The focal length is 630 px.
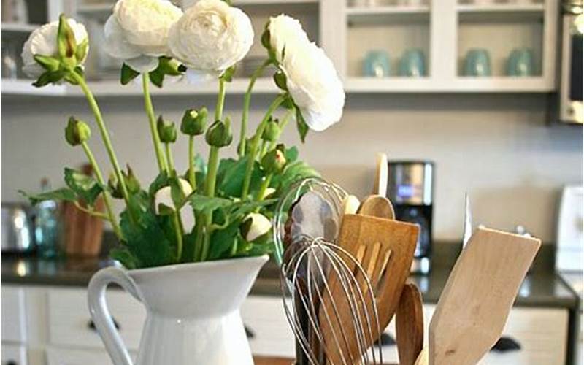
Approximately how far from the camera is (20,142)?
2.52 m

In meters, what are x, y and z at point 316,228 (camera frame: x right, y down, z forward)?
(0.03, 0.05, 0.66)

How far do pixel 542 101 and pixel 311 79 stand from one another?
1770 millimetres

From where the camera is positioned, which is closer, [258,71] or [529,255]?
[529,255]

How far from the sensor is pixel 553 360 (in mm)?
1723

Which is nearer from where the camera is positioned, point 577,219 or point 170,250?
point 170,250

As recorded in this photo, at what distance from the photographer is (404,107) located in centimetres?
225

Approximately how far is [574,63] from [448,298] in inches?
62.0

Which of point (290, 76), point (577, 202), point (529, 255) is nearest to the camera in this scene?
point (529, 255)

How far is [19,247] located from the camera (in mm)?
2363

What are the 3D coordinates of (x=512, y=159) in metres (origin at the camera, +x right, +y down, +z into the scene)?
(0.77, -0.08, 2.21)

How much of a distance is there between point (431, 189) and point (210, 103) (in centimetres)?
88

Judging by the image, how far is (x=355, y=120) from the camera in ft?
7.49

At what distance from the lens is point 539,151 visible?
2.19 metres

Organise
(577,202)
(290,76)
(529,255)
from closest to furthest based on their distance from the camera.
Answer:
(529,255), (290,76), (577,202)

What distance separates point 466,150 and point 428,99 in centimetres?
23

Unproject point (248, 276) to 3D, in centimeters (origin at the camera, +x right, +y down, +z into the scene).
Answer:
(-5, 10, 68)

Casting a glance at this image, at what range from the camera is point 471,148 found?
7.32ft

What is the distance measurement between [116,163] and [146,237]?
0.08 meters

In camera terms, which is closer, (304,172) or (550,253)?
(304,172)

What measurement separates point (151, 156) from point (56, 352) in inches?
31.3

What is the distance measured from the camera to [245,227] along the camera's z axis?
65 cm

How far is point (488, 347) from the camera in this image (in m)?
0.57
